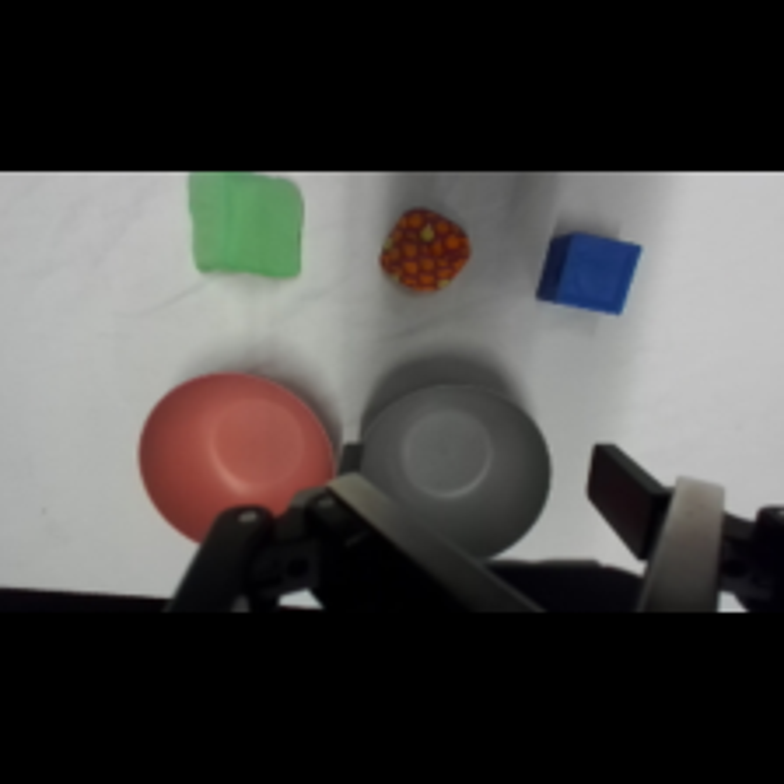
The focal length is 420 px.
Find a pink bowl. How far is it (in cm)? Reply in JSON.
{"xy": [232, 453], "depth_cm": 42.9}
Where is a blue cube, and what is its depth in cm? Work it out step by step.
Position in the image: (589, 274)
Edges: (546, 262), (628, 281)
Size in the image = sqrt((628 - 546)**2 + (281 - 262)**2) = 84 px
Real size ~ 6.5 cm
Distance = focal length * real size / size in the image = 420 * 6.5 / 84 = 32.5 cm
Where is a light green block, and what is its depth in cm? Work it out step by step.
Position in the image: (246, 222)
Edges: (194, 224), (302, 224)
Size in the image = 302 - 194 = 108 px
Real size ~ 8.9 cm
Distance = focal length * real size / size in the image = 420 * 8.9 / 108 = 34.6 cm
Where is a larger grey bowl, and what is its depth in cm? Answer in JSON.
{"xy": [456, 456], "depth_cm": 42.6}
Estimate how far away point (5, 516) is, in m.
0.455
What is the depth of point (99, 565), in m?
0.468
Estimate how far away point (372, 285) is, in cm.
38.9
